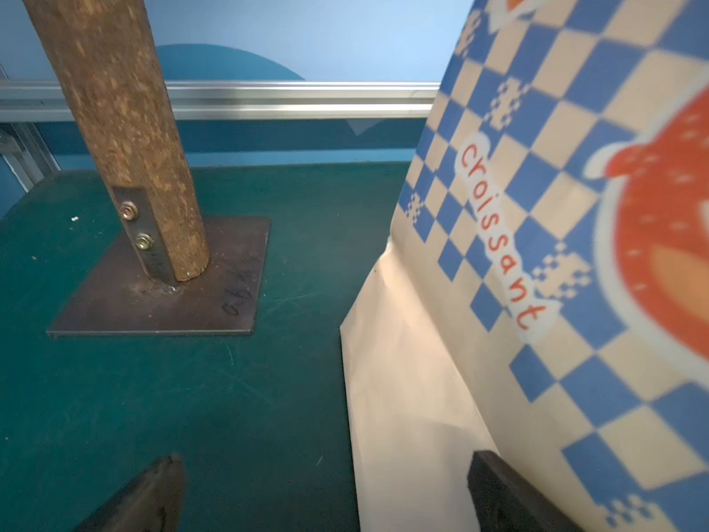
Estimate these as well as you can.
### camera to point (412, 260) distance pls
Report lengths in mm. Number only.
141

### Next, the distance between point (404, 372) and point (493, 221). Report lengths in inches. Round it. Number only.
3

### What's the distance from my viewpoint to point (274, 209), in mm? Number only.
294

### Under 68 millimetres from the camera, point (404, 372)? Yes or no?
no

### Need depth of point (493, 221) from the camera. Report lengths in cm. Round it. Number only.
9

